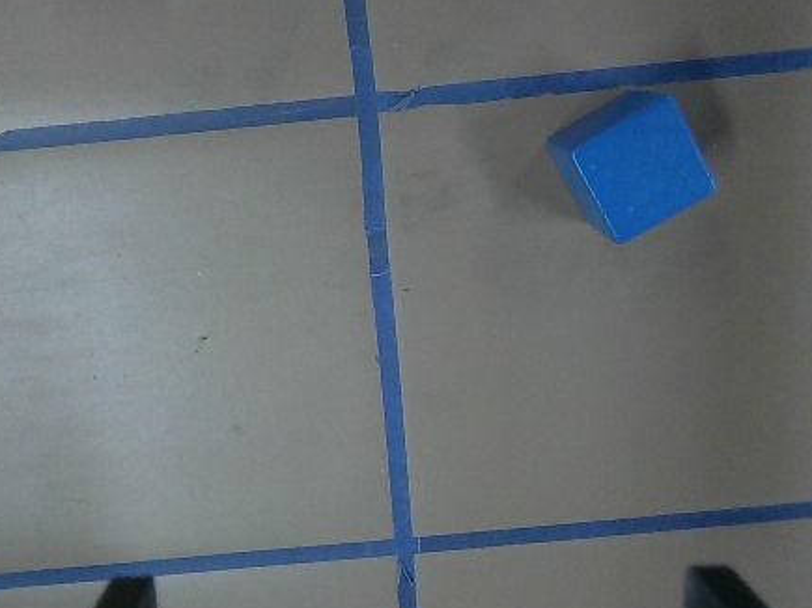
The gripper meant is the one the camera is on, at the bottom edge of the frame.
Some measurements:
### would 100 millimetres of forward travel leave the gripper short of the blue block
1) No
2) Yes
2)

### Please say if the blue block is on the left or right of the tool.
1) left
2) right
2)

